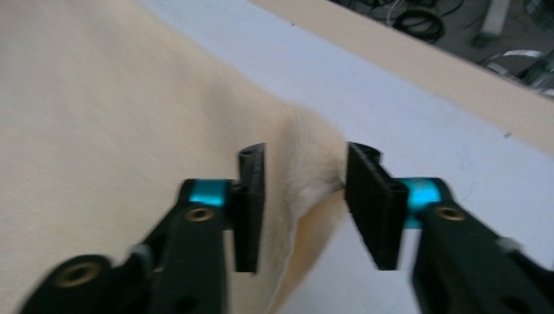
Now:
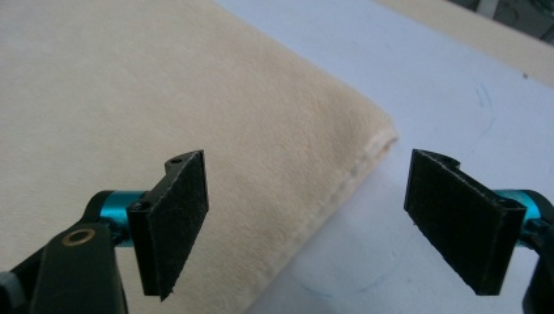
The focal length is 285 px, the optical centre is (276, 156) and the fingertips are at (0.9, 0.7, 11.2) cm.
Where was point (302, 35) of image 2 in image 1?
[290, 95]
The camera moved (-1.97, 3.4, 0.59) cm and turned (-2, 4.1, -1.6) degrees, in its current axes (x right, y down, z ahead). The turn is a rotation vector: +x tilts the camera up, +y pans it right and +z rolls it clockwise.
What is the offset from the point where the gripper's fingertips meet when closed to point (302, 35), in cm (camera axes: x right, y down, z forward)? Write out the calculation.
In image 1: (290, 95)
Lens distortion: small
With the camera's turn undone = (290, 95) rotated by (2, -4.1, 1.6) degrees = (271, 85)
Disparity in y = 85 − 35 = 50 px
Pixels from centre = 85 − 156 = -71 px
Depth = (focal length × move down − pixels from centre × move ahead) ÷ disparity = (285 × 3.4 − (-71) × 0.59) ÷ 50 = (969 − (-41.89)) ÷ 50 = 1010.89 ÷ 50 = 20.2 cm
Right of the camera = (x − centre x) × depth ÷ focal length = (302 − 276) × 20.2 ÷ 285 = 1.8 cm
Down from the camera = (y − centre y) × depth ÷ focal length = (35 − 156) × 20.2 ÷ 285 = -8.6 cm
Offset = (right, down, depth) − fingertips = (1.8, -8.6, 20.2) − (0.9, 0.7, 11.2) = (0.9, -9.3, 9.0) cm
Between the fingers? no
